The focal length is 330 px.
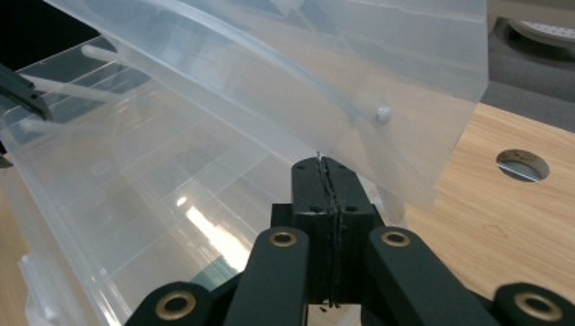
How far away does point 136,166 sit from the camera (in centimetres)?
38.2

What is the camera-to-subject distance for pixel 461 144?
1.256 ft

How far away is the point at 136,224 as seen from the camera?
0.331 metres

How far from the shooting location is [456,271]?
279mm

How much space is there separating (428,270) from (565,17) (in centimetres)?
139.4

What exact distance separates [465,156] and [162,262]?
33.4 centimetres

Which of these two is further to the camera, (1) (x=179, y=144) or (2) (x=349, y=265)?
(1) (x=179, y=144)

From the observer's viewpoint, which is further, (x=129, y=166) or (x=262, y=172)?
(x=129, y=166)

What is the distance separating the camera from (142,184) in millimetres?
364

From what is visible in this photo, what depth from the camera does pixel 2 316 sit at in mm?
303

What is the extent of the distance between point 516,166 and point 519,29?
154.6 centimetres

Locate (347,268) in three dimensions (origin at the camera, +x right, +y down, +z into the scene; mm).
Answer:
(15, 27, 84)

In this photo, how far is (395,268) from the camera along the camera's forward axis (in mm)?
62

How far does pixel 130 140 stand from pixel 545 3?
1.308 meters

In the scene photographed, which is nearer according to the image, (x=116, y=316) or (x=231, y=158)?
(x=116, y=316)

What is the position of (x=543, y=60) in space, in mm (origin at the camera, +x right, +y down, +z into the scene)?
(1130, -453, 1444)

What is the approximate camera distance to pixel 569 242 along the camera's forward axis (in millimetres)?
284
